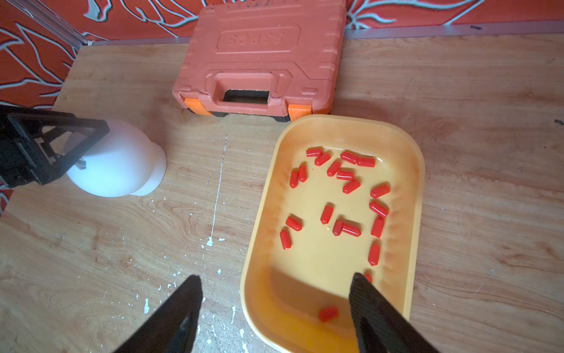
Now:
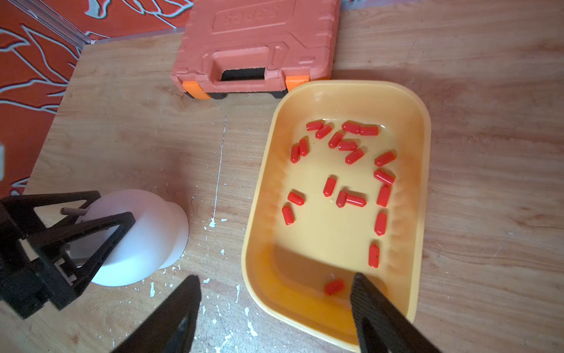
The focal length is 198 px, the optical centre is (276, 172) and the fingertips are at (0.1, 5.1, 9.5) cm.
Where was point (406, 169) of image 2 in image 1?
[400, 203]
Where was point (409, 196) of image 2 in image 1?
[402, 229]
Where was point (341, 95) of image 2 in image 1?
[341, 128]
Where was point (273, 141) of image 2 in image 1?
[276, 166]
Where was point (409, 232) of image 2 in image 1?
[401, 264]
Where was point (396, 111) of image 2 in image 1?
[392, 146]
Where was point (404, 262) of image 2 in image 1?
[395, 293]
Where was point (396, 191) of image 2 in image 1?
[389, 224]
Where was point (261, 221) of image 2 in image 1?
[260, 243]
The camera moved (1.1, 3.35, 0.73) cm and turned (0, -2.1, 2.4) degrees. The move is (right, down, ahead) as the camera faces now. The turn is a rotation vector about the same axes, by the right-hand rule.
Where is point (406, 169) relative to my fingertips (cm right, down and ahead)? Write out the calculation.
Same point in image 1: (400, 203)
Lens distortion: small
Corrected for the turn = (400, 203) rotated by (0, 2.1, -2.4) degrees = (412, 198)
Shift in y = 198 - 169 = 29 px
Pixels from centre = 198 - 172 = 26 px
Depth = (focal length * move down - pixels from centre * move ahead) / shift = (198 * 3.35 - 26 * 0.73) / 29 = (663.3 - 18.98) / 29 = 644.32 / 29 = 22.2 cm
Right of the camera: about 14.7 cm
Down from the camera: about -0.2 cm
Offset = (right, down, depth) - fingertips = (14.7, -0.2, 22.2) - (0.1, 5.1, 9.5) = (14.6, -5.3, 12.7) cm
Between the fingers? no
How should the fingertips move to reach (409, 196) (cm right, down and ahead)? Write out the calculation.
Same point in image 1: (402, 229)
Lens distortion: small, but non-square pixels can throw off triangulation
Depth: about 21.2 cm
Right of the camera: about 14.4 cm
Down from the camera: about 2.4 cm
Offset = (right, down, depth) - fingertips = (14.4, 2.4, 21.2) - (0.1, 5.1, 9.5) = (14.3, -2.7, 11.7) cm
Between the fingers? no
